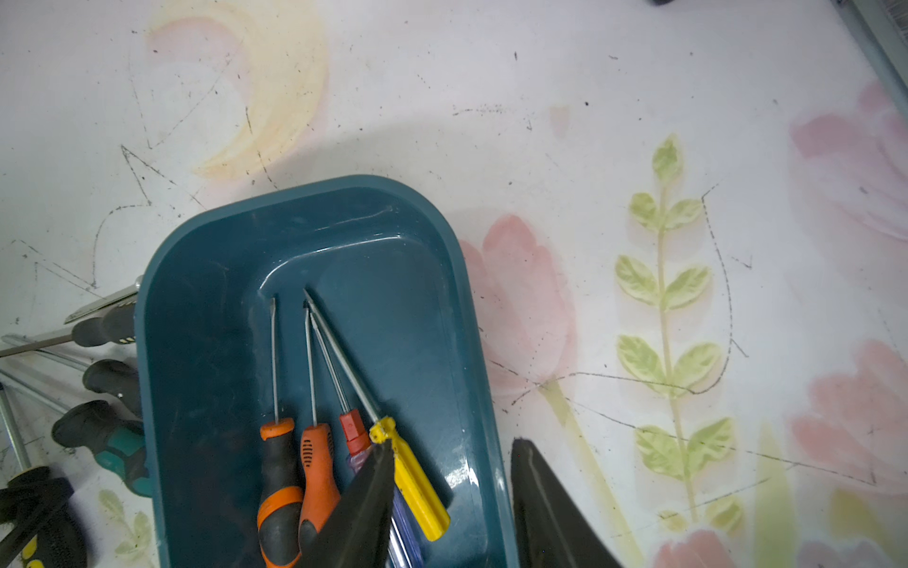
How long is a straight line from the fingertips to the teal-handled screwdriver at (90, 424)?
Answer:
about 26.6 cm
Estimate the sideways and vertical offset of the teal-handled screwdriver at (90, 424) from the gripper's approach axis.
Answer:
23.8 cm to the left and 8.5 cm down
